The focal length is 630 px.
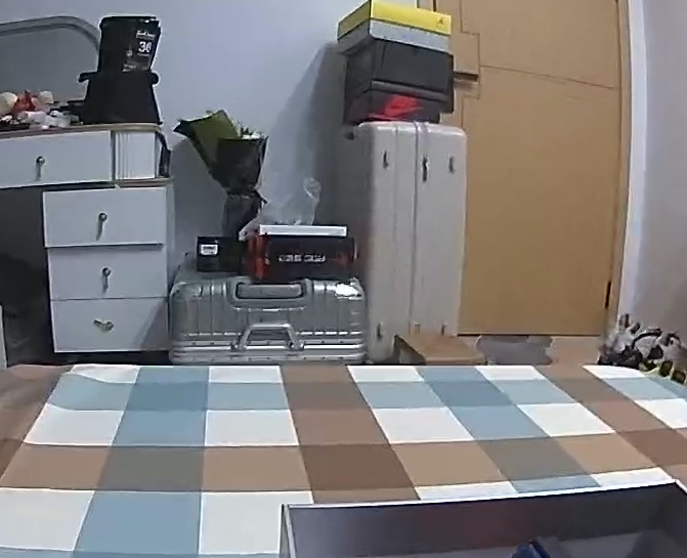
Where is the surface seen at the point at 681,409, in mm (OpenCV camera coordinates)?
(320, 108, 521)

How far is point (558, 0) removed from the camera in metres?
2.21

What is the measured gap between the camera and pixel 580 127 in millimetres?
2318

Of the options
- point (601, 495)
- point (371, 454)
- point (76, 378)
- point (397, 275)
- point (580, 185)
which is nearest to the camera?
point (601, 495)

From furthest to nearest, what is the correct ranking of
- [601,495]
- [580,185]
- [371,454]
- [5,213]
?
[580,185], [5,213], [371,454], [601,495]

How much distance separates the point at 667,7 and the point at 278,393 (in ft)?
7.91

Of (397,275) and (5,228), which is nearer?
(397,275)

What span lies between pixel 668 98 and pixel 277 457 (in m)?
2.39

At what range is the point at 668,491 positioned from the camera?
0.25 metres

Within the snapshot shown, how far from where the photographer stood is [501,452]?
42.0cm

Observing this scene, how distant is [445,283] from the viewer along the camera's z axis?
177.1cm

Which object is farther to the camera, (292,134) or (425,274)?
(292,134)

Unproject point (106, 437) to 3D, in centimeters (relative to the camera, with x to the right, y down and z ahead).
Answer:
(-16.1, 10.7, 40.0)

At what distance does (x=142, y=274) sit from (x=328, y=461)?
4.508 feet

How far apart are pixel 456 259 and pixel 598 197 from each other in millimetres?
986

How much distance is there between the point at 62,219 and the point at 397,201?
2.949 feet

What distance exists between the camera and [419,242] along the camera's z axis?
5.666ft

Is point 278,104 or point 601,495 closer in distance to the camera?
point 601,495

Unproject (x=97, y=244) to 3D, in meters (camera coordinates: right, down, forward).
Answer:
(-0.653, -0.105, 1.603)

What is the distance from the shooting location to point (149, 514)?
0.31m

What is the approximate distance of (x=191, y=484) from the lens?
1.138ft

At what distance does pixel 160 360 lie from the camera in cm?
171.7

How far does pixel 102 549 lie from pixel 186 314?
1199 mm
